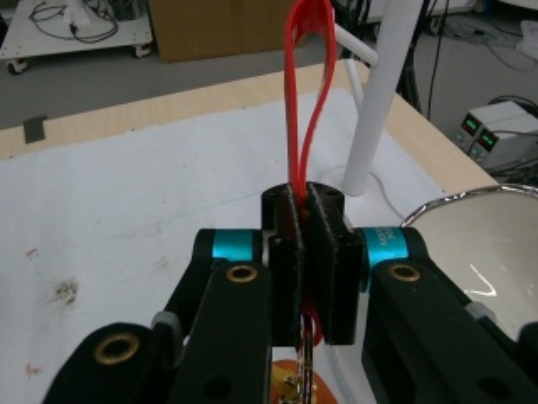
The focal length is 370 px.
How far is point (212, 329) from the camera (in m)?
0.056
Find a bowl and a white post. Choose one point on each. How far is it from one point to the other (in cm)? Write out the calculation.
Bowl: pixel (511, 253), depth ≈ 22.2 cm
White post: pixel (382, 83), depth ≈ 24.3 cm
Gap across the image ≈ 13.2 cm
Depth gap = 24.3 - 22.2 = 2.1 cm
Distance = √(gap across the image² + depth gap²) = √(13.2² + 2.1²) = 13.4 cm
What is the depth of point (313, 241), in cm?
9.0
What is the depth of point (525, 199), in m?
0.202
